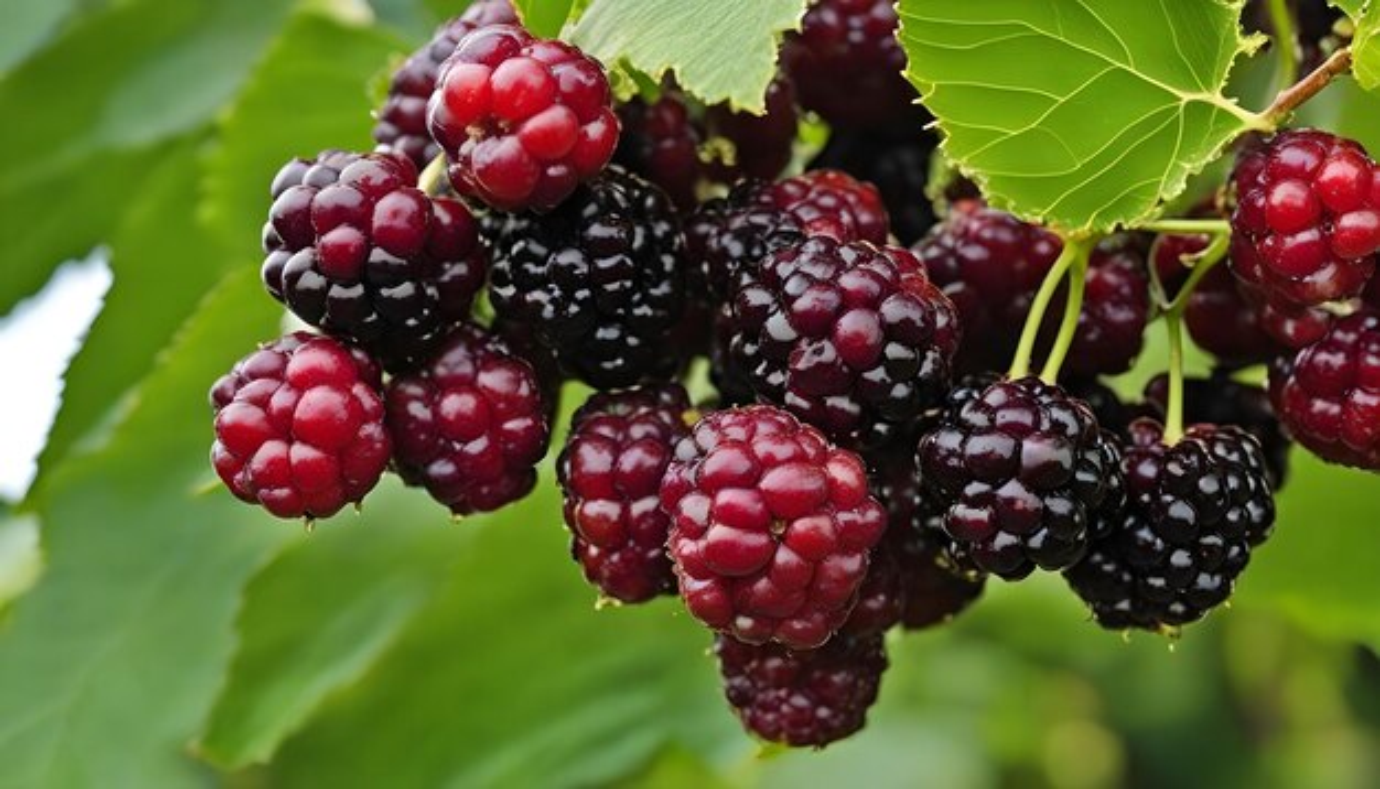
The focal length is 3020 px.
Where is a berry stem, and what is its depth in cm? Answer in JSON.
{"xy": [1043, 305], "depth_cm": 30.3}
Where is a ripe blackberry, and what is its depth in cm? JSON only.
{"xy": [768, 527], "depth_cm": 28.4}
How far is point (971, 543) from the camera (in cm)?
29.4
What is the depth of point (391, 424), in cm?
30.4
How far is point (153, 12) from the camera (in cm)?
45.2
